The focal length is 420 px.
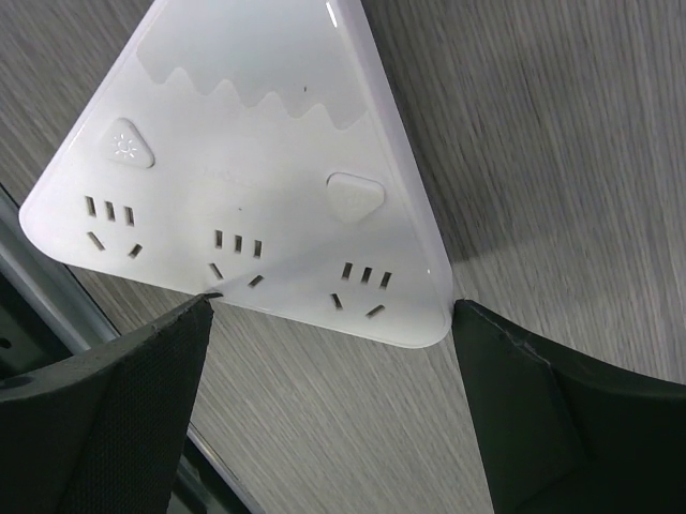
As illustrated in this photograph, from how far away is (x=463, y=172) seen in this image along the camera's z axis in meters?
0.151

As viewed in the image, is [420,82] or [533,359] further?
[420,82]

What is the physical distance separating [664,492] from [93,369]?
10.2cm

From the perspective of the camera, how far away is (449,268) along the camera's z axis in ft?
0.475

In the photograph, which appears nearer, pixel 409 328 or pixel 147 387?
pixel 147 387

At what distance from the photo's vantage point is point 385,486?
0.745 ft

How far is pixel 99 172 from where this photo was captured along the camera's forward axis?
5.01 inches

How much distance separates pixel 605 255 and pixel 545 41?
82 mm

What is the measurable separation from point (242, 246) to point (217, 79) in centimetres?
5.0

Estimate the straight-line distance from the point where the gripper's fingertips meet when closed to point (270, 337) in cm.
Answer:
5.4

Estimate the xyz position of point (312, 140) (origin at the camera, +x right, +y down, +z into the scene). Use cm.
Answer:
(-0.9, -3.4, 11.9)

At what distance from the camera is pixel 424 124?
0.146 meters

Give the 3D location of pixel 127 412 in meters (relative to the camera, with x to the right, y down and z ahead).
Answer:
(-0.048, 0.034, 0.092)

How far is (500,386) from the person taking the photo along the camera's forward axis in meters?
0.109

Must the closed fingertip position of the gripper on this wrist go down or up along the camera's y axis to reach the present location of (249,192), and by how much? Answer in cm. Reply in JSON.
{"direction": "up", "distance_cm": 3.8}

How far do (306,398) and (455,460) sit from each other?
84 millimetres

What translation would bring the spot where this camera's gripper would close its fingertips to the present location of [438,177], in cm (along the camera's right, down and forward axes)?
(3.8, -4.8, 0.3)

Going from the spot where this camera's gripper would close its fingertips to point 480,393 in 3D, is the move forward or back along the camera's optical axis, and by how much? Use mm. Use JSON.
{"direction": "back", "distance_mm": 26}

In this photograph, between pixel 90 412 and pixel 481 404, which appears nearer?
pixel 90 412

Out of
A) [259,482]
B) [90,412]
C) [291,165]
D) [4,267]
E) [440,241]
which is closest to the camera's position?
[90,412]

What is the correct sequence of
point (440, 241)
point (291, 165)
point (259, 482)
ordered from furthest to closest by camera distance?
1. point (259, 482)
2. point (440, 241)
3. point (291, 165)

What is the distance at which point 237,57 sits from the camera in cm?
11.1

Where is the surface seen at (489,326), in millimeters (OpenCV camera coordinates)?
(41, 19, 118)

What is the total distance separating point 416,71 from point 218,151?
2.75 inches

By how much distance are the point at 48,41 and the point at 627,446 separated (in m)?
0.196

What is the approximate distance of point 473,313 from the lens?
0.131m

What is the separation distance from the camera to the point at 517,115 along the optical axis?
0.141m
